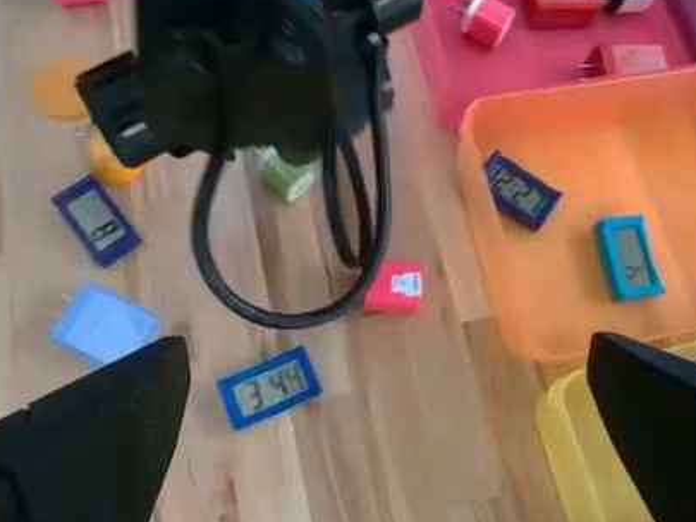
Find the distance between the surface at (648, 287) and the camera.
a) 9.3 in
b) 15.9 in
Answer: b)
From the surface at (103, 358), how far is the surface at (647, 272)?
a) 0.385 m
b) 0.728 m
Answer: a)
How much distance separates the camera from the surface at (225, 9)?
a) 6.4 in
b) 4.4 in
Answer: a)
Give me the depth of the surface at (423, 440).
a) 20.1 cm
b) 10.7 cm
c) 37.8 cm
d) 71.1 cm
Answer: c)
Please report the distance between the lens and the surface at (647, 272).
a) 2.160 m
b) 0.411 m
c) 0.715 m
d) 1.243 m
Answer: b)
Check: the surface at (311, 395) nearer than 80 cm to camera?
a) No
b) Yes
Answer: b)
